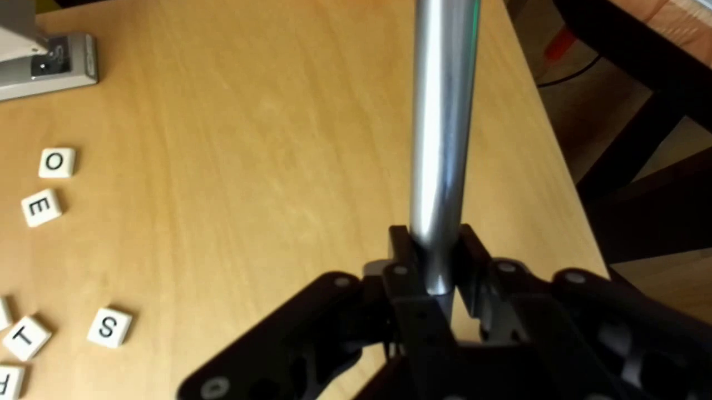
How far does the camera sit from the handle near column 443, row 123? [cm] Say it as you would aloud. thirteen centimetres
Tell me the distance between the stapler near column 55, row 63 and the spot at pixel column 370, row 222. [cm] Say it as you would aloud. twenty-three centimetres
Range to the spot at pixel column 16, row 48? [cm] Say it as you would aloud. twenty-three centimetres
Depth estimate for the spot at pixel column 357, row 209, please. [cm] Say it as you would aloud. twenty-five centimetres
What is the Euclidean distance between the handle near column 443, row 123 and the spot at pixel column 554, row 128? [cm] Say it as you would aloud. one hundred six centimetres
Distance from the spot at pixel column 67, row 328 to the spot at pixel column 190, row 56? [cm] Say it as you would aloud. eighteen centimetres
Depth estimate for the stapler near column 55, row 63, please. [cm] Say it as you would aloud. twenty-six centimetres
